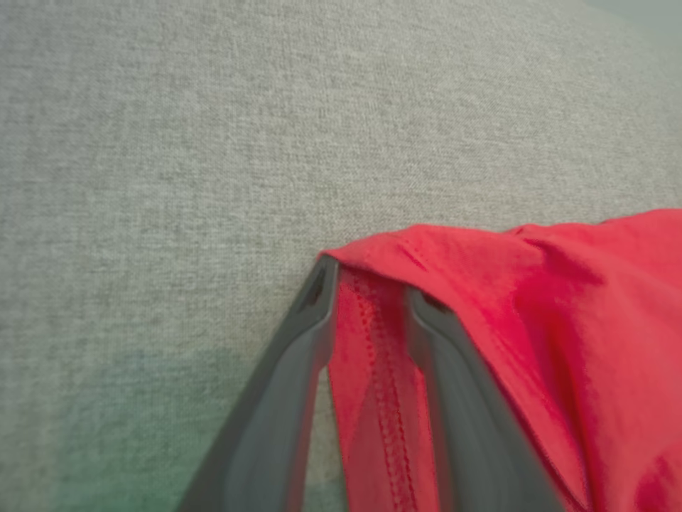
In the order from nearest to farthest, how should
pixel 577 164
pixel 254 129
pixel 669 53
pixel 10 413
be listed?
1. pixel 10 413
2. pixel 254 129
3. pixel 577 164
4. pixel 669 53

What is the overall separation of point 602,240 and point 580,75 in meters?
0.099

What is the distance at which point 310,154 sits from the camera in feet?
0.358

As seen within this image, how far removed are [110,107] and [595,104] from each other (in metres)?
0.207

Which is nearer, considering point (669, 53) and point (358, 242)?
point (358, 242)

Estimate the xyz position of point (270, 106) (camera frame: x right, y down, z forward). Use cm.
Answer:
(-2.2, -4.8, 11.0)

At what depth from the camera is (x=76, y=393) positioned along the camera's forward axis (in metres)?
0.076

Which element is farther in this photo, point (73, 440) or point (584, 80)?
point (584, 80)

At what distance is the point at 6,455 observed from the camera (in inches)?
2.76

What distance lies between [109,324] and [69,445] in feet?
0.083

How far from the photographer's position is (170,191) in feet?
0.309

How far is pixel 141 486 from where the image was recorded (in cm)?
7.5

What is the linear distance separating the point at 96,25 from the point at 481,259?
139 millimetres

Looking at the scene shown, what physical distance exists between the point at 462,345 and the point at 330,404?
0.039 metres

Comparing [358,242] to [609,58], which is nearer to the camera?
[358,242]

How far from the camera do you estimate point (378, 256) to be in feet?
0.320

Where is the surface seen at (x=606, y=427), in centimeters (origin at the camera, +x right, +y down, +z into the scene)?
(7.7, 5.0, 9.6)

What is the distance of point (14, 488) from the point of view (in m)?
0.069

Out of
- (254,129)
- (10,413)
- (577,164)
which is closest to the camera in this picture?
(10,413)

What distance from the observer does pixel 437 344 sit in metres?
0.074

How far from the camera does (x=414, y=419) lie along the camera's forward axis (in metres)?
0.092

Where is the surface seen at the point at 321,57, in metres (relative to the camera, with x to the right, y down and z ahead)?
(-0.007, -0.071, 0.123)
